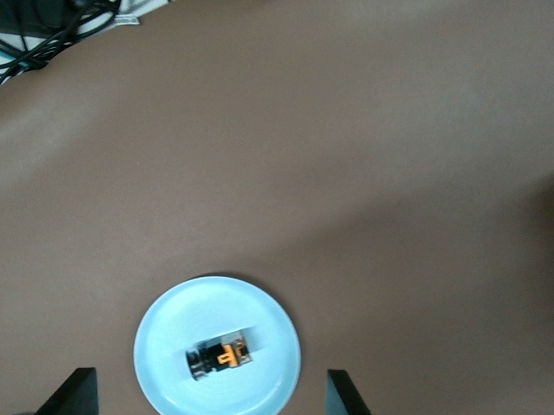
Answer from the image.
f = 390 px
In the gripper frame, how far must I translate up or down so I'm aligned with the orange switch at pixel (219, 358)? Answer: 8.1 cm down
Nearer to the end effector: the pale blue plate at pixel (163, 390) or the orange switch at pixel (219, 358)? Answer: orange switch
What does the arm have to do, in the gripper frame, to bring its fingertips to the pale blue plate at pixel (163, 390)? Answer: 7.4 cm to the left, then 13.2 cm down, then 27.4 cm forward
